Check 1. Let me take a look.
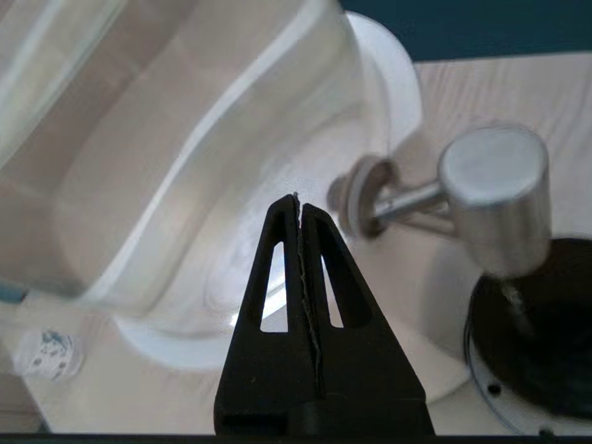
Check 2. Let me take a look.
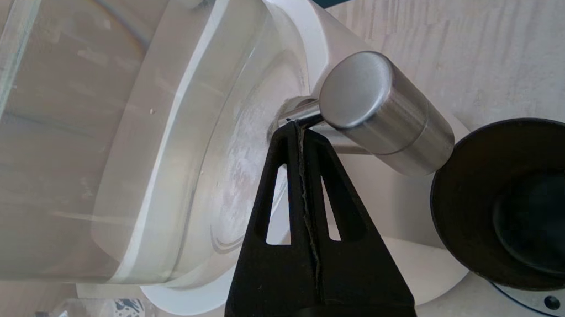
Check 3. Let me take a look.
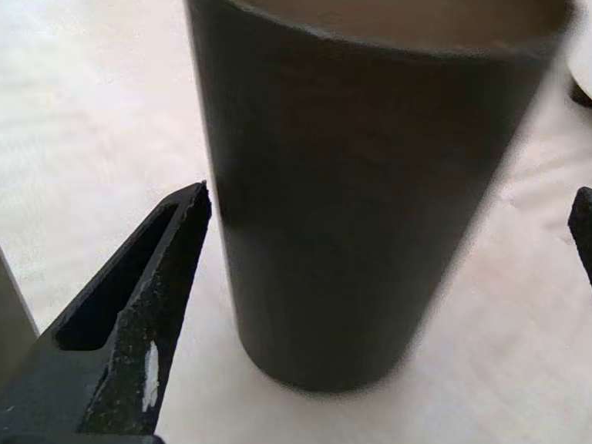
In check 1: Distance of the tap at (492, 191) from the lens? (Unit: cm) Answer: 10.2
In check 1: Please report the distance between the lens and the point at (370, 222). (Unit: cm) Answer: 15.4
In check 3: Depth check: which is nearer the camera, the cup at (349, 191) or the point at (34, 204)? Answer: cup at (349, 191)
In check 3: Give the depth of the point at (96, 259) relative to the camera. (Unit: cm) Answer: 18.6
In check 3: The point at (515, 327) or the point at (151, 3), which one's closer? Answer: point at (515, 327)
